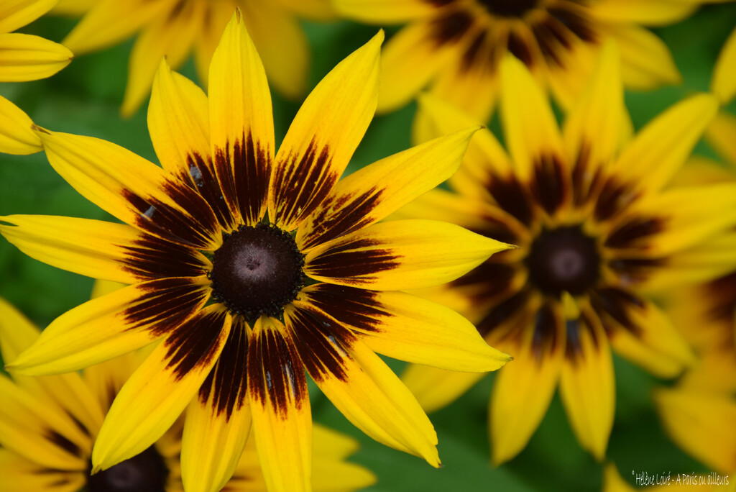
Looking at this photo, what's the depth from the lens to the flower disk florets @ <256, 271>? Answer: 230 millimeters
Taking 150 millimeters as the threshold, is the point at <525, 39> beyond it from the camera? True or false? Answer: true
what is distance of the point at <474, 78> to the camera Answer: 302 millimeters
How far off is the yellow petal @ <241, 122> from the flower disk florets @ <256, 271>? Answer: 28 millimeters
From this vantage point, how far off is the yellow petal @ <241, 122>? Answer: 225 millimeters
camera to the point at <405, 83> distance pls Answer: 292 millimeters
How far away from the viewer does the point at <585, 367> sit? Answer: 283 millimeters
